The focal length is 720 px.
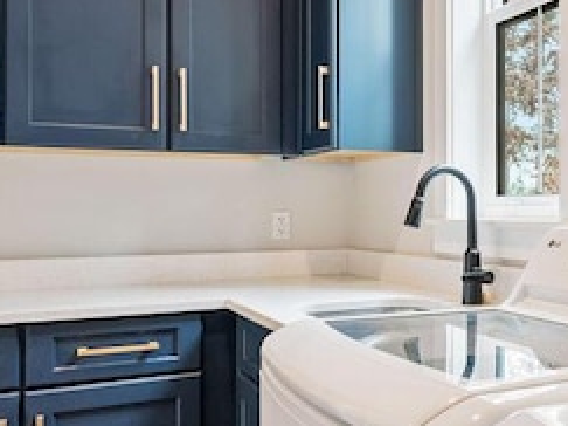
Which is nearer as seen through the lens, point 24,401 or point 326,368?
point 326,368

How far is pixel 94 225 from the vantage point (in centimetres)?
278

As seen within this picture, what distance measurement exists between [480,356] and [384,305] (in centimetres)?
80

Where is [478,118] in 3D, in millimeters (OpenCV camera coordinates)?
(624, -307, 2255)

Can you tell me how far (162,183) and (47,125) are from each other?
518mm

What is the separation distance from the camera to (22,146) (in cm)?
244

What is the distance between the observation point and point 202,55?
2.57 metres

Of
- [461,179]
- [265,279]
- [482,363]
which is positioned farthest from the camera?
[265,279]

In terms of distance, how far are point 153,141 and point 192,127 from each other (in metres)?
0.13

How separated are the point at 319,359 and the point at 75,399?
1.34 metres

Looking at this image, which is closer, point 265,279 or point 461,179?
point 461,179

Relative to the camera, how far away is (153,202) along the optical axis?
2.84 m

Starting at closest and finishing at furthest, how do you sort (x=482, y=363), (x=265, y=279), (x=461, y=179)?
(x=482, y=363), (x=461, y=179), (x=265, y=279)

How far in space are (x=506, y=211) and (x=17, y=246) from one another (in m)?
1.64

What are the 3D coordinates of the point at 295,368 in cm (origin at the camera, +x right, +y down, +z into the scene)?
(2, 21, 99)

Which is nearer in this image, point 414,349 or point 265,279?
point 414,349

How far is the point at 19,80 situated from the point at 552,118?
5.18ft

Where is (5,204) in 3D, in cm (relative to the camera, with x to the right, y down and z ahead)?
(-88, -2, 270)

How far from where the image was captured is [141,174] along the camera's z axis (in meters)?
2.83

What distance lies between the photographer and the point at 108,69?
2.48m

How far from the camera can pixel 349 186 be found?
9.95 feet

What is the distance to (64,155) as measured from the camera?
2743 mm

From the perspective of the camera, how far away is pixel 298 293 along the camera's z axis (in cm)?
234
